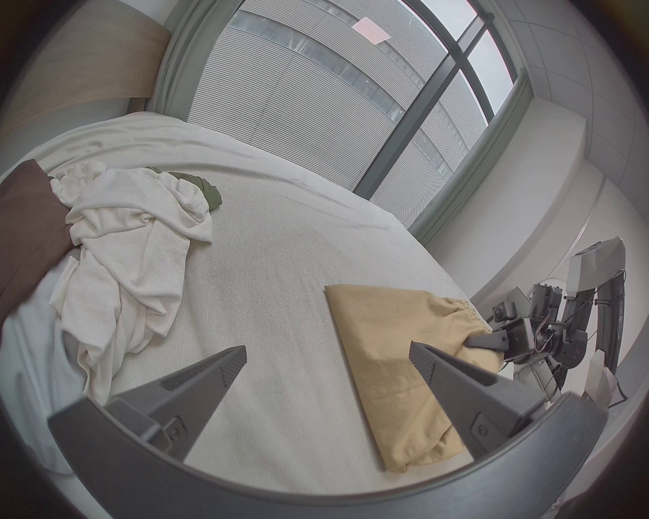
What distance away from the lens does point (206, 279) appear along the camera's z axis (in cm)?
17.3

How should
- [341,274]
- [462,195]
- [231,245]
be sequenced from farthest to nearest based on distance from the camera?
[462,195]
[341,274]
[231,245]

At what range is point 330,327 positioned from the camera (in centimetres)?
22.2

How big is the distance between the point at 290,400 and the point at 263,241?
22.6cm

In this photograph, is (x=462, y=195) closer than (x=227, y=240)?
No

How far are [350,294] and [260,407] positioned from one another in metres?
0.18

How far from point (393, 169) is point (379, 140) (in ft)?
0.81

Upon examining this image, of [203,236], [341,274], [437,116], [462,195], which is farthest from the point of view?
[462,195]

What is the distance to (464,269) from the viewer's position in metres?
1.45

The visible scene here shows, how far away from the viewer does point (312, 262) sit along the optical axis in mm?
307

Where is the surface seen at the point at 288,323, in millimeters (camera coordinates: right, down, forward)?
(-42, 74, 195)

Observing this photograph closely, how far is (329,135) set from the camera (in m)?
1.03

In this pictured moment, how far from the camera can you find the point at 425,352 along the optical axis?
0.07 metres

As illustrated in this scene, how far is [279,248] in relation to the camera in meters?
0.29

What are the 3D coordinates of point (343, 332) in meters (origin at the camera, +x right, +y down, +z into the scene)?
(0.025, 0.094, 0.217)

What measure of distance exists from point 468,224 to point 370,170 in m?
1.17

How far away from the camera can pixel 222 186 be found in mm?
327

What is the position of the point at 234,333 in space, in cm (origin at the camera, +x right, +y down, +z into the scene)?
(-8.9, 7.2, 15.2)

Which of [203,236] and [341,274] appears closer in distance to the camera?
[203,236]

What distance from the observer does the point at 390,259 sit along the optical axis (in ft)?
1.74

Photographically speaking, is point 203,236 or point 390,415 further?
point 203,236

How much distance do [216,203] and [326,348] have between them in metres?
0.28

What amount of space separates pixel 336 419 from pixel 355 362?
69 millimetres
